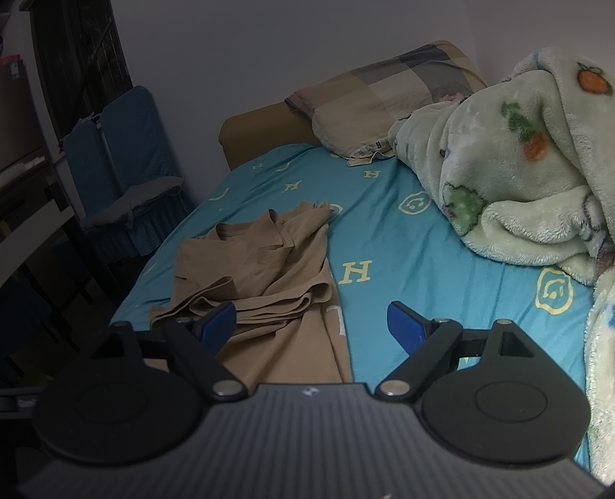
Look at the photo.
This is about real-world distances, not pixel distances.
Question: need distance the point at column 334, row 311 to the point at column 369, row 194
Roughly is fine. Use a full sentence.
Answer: The distance from the point at column 334, row 311 to the point at column 369, row 194 is 32 centimeters.

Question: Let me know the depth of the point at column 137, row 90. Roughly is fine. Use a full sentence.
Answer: In this image, the depth of the point at column 137, row 90 is roughly 103 centimeters.

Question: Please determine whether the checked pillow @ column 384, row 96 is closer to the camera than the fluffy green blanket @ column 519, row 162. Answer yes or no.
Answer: No.

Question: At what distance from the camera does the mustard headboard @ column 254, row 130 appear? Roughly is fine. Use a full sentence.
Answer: The estimated depth of the mustard headboard @ column 254, row 130 from the camera is 100 centimeters.

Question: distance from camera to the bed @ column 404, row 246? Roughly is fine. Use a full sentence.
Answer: Seen from the camera, the bed @ column 404, row 246 lies at a depth of 42 centimeters.

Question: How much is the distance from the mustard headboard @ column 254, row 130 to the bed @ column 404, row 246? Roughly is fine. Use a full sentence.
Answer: The 3D distance between the mustard headboard @ column 254, row 130 and the bed @ column 404, row 246 comes to 79 centimeters.

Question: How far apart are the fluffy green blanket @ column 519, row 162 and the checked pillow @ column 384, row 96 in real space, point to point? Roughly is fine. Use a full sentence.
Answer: A string stretched from the fluffy green blanket @ column 519, row 162 to the checked pillow @ column 384, row 96 would measure 61 centimeters.

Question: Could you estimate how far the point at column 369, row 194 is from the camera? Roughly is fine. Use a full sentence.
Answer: The point at column 369, row 194 has a depth from the camera of 57 centimeters.

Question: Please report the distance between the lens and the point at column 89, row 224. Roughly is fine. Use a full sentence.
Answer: The camera is separated from the point at column 89, row 224 by 96 centimeters.

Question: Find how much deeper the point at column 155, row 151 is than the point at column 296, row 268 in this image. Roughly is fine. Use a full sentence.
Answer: The range offset of the point at column 155, row 151 beyond the point at column 296, row 268 is 78 centimeters.

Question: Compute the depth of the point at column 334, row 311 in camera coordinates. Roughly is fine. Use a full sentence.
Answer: Looking through the camera, the point at column 334, row 311 is about 32 centimeters away.

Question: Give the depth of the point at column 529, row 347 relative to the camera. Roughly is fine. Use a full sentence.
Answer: Looking through the camera, the point at column 529, row 347 is about 6 centimeters away.

